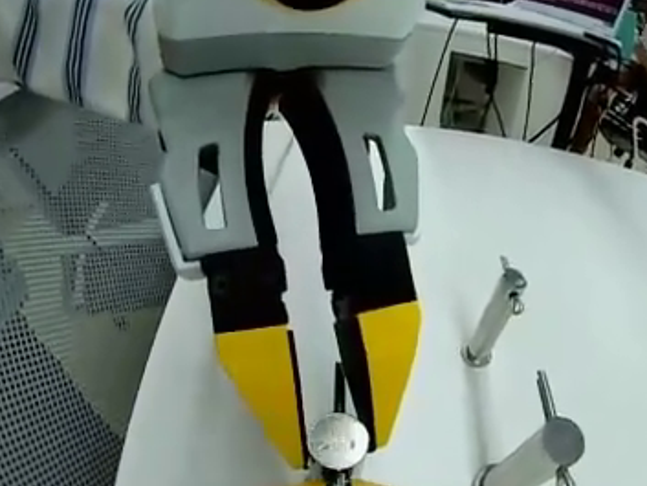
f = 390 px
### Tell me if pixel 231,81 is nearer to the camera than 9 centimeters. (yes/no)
no

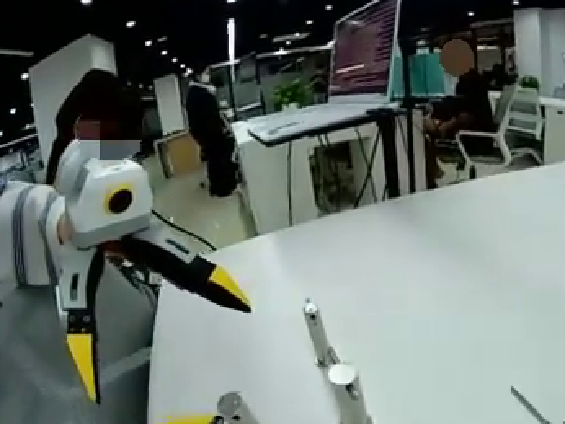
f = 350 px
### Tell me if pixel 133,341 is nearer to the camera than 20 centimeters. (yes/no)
no

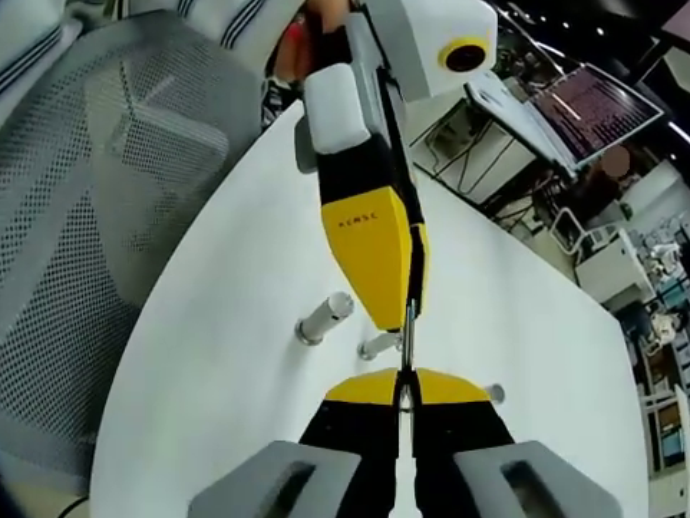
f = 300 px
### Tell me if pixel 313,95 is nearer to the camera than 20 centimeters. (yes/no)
yes

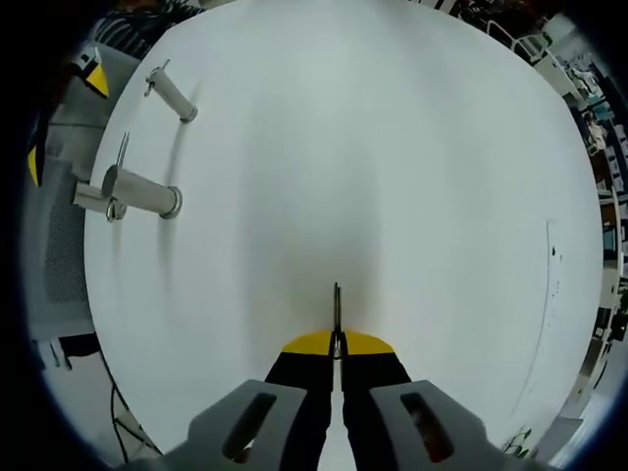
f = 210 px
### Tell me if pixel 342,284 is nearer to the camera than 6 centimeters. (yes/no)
no

